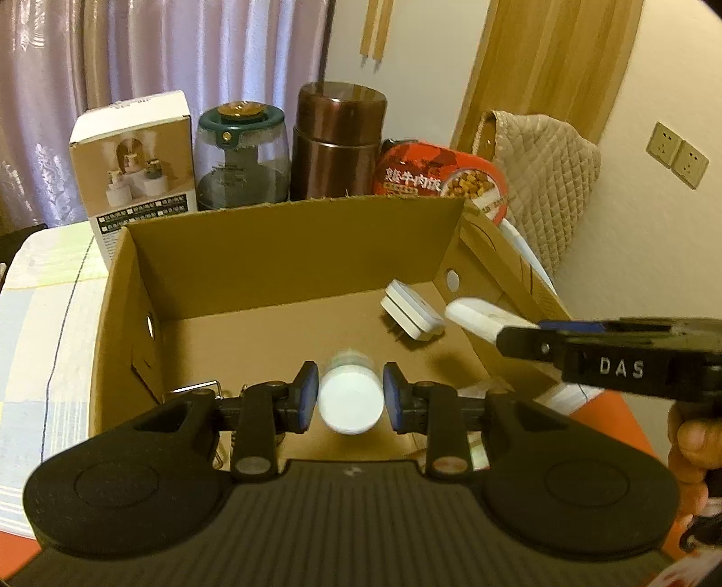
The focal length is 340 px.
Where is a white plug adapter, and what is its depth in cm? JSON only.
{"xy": [410, 312], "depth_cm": 31.6}
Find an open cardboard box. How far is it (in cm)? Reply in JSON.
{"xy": [289, 244], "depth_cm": 29.8}
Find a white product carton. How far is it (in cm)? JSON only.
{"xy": [135, 158], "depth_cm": 26.5}
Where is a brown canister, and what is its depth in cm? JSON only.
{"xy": [338, 140], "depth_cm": 35.9}
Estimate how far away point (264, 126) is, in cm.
32.5
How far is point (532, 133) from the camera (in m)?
0.499
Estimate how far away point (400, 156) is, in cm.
43.7
